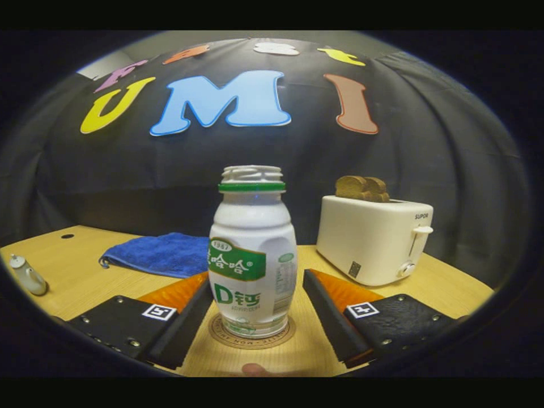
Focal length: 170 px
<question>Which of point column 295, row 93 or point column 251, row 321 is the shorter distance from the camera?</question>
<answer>Point column 251, row 321.</answer>
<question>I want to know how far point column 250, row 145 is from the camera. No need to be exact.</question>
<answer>Estimated at 38 cm.</answer>
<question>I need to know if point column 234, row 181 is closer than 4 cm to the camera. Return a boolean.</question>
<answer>False</answer>
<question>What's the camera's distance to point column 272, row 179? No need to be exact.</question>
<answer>Maybe 9 cm.</answer>
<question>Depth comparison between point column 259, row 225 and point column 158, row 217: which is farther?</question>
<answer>My answer is point column 158, row 217.</answer>
